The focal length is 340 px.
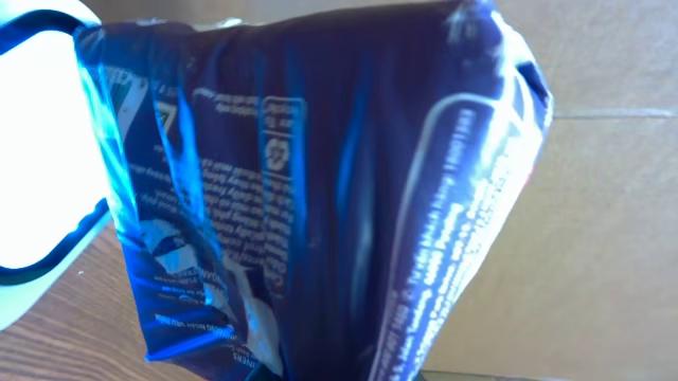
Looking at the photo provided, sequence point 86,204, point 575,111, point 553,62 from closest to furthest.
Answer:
point 86,204, point 553,62, point 575,111

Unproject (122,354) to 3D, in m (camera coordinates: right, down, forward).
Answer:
(-0.154, 0.119, 0.246)

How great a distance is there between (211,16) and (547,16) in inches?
7.75

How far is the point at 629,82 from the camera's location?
0.700 ft

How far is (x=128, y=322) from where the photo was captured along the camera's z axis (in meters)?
0.252

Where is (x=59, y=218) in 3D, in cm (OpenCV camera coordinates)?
(-11.0, 1.2, 13.5)

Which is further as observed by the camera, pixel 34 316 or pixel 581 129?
pixel 581 129

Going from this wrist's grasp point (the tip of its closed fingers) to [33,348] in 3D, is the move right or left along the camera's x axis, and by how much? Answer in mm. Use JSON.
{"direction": "left", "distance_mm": 166}

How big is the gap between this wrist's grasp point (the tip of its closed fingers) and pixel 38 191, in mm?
119

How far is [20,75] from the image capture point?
0.376 feet

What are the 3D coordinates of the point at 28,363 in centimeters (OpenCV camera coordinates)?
(-16.6, 9.4, 18.5)

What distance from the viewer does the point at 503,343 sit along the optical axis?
1.740 ft

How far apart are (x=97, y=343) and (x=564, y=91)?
353 millimetres

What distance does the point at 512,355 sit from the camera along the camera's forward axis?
0.560 m

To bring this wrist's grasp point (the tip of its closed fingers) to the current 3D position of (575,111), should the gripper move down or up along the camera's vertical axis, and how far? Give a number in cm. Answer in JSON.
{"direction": "up", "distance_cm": 8.8}

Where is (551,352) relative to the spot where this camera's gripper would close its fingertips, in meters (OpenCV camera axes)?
(0.335, 0.220, 0.434)

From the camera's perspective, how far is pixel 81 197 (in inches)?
5.57

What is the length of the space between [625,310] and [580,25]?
38.1 centimetres

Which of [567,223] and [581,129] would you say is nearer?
[581,129]

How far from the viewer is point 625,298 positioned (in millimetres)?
391

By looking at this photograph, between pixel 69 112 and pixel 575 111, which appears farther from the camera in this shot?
pixel 575 111

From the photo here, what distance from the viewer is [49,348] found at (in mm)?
195

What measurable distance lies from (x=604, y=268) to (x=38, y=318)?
1.570 feet

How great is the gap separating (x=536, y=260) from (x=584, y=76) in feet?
0.721

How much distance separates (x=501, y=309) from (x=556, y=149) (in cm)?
28.0

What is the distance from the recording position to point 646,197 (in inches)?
11.00

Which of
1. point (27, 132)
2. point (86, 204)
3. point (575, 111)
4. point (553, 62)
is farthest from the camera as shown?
point (575, 111)
